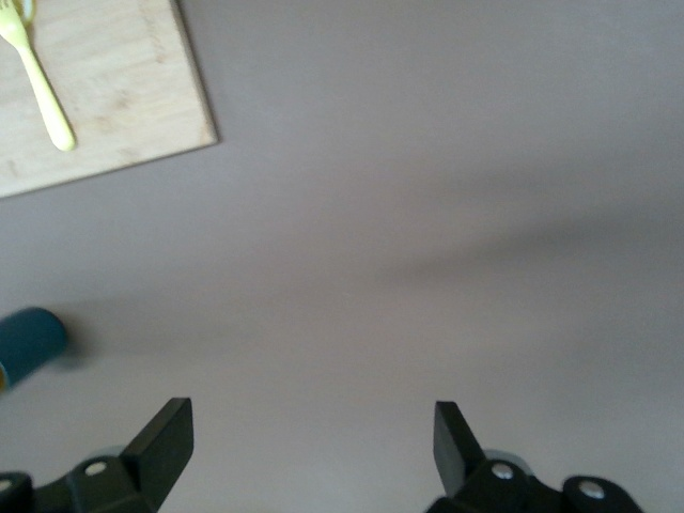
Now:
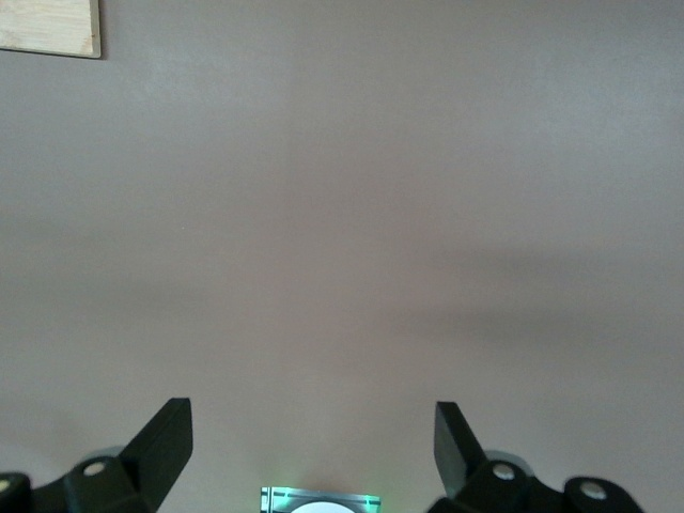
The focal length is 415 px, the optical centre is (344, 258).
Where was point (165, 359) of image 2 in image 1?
[361, 433]
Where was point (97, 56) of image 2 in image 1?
[215, 141]
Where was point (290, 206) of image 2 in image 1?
[462, 234]
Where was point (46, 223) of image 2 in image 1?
[206, 330]
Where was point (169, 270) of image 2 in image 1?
[344, 341]
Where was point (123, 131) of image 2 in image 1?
[260, 211]
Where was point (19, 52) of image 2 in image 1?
[138, 166]
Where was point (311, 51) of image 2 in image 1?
[447, 52]
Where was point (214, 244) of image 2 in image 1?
[386, 299]
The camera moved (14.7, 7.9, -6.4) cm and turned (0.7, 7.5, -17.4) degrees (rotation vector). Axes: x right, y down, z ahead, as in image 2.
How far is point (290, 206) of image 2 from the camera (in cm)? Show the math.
Same point in image 1: (462, 234)
Lens distortion: small
Without the rotation = (462, 234) rotated by (-0.7, -7.5, 17.4) degrees = (407, 267)
Shift in x = 407 - 290 = 117 px
Pixels from centre = 407 - 344 = 63 px
Depth = (focal length · move right - pixels from centre · move ahead) / shift = (415 · 14.7 - 63 · (-6.4)) / 117 = (6100.5 - (-403.2)) / 117 = 6503.7 / 117 = 55.6 cm
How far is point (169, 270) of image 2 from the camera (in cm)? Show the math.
Same point in image 1: (344, 341)
Lens distortion: small
Without the rotation = (344, 341) rotated by (-0.7, -7.5, 17.4) degrees = (264, 335)
Shift in x = 264 - 169 = 95 px
Pixels from centre = 264 - 344 = -80 px
Depth = (focal length · move right - pixels from centre · move ahead) / shift = (415 · 14.7 - (-80) · (-6.4)) / 95 = (6100.5 - 512) / 95 = 5588.5 / 95 = 58.8 cm
